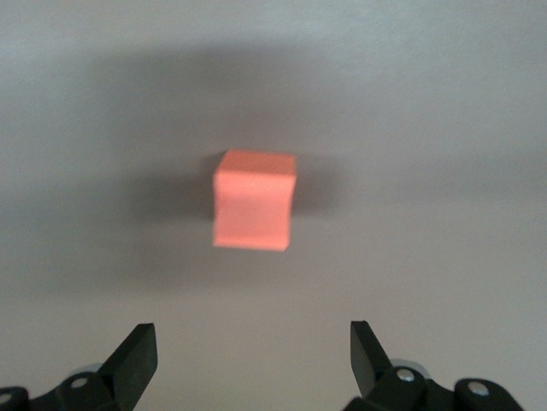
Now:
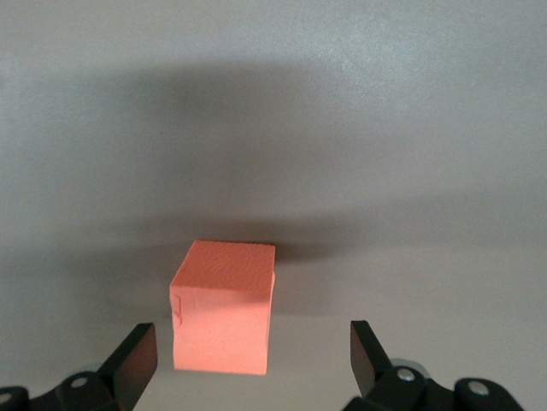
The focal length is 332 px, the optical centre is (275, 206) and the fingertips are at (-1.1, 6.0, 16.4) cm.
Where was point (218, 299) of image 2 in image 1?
[253, 182]
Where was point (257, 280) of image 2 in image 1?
[282, 171]
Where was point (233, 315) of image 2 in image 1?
[263, 195]
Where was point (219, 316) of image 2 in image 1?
[253, 196]
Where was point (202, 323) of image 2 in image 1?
[240, 201]
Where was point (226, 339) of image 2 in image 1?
[257, 216]
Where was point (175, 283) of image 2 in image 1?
[220, 169]
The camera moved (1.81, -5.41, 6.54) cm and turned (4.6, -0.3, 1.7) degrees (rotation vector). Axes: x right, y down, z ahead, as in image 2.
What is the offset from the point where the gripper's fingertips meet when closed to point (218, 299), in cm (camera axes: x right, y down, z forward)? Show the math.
Match in image 1: (253, 182)
Lens distortion: small
Corrected for the turn = (253, 182) rotated by (-4.6, 0.3, -1.7) degrees = (254, 209)
Disparity in y = 209 - 299 = -90 px
Pixels from centre = 209 - 206 = 3 px
Depth = (focal length · move down - pixels from centre · move ahead) / disparity = (332 · (-5.41) - 3 · 6.54) / (-90) = (-1796.12 - 19.62) / (-90) = -1815.74 / (-90) = 20.2 cm
Right of the camera = (x - centre x) · depth / focal length = (218 - 275) · 20.2 / 332 = -3.5 cm
Down from the camera = (y - centre y) · depth / focal length = (299 - 206) · 20.2 / 332 = 5.7 cm
From the fingertips = (right, down, depth) - fingertips = (-3.5, 5.7, 20.2) - (-1.1, 6.0, 16.4) = (-2.4, -0.3, 3.8) cm
Between the fingers? no
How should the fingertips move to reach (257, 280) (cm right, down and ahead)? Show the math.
Match in image 1: (282, 171)
Lens distortion: small
Corrected for the turn = (282, 171) rotated by (-4.6, 0.3, -1.7) degrees = (283, 198)
Disparity in y = 198 - 280 = -82 px
Pixels from centre = 198 - 206 = -8 px
Depth = (focal length · move down - pixels from centre · move ahead) / disparity = (332 · (-5.41) - (-8) · 6.54) / (-82) = (-1796.12 - (-52.32)) / (-82) = -1743.8 / (-82) = 21.3 cm
Right of the camera = (x - centre x) · depth / focal length = (257 - 275) · 21.3 / 332 = -1.2 cm
Down from the camera = (y - centre y) · depth / focal length = (280 - 206) · 21.3 / 332 = 4.7 cm
From the fingertips = (right, down, depth) - fingertips = (-1.2, 4.7, 21.3) - (-1.1, 6.0, 16.4) = (-0.1, -1.3, 4.9) cm
Between the fingers? no
